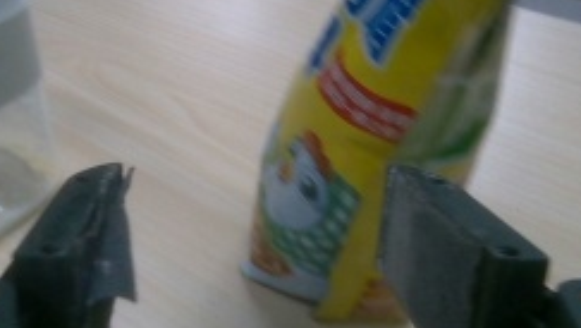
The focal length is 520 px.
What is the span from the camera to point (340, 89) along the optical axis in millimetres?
151

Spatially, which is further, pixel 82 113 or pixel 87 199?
pixel 82 113

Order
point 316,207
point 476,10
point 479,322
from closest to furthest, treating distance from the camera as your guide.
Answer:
point 479,322 → point 476,10 → point 316,207

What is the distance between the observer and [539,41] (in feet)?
1.564

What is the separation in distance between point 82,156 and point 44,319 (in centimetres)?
23.3

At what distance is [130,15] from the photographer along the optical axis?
42.9 cm

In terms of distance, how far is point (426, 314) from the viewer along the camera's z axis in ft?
0.294

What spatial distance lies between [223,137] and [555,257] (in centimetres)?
18.3

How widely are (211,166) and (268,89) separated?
94 mm

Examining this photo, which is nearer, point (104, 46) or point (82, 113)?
point (82, 113)

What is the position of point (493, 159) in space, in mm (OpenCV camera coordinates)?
(119, -3, 335)

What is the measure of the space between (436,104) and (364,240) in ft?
0.171

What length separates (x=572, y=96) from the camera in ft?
1.335

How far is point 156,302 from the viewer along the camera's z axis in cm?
21.8

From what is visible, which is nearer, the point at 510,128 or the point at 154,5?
the point at 510,128

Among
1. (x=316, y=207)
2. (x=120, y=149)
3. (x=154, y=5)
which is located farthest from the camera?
(x=154, y=5)

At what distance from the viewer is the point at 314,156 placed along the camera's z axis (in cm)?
16.5

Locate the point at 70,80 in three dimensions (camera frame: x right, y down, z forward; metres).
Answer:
(-0.152, -0.058, 0.342)

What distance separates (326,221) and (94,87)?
0.753 ft

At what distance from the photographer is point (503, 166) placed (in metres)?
0.331

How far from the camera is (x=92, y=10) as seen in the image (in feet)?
1.400

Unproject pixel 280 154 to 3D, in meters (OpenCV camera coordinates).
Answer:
(-0.004, -0.003, 0.183)

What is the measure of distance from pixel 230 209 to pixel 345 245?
0.336 ft
